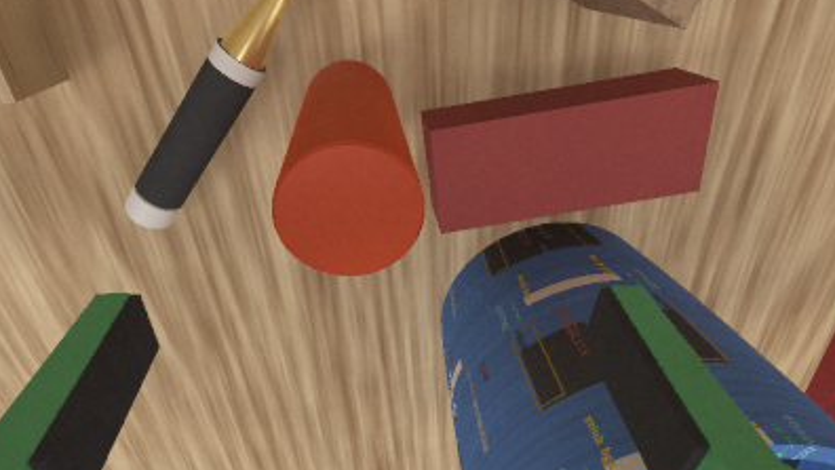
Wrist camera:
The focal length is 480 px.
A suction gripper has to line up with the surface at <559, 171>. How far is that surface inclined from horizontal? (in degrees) 0
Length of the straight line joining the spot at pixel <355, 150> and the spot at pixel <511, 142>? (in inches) 3.4
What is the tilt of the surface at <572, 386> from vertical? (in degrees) 1
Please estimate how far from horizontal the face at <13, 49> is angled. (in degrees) 90
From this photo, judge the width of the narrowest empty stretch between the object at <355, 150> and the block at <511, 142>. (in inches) 0.4
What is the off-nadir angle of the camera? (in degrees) 31
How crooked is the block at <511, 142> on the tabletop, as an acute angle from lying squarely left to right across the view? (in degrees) 7
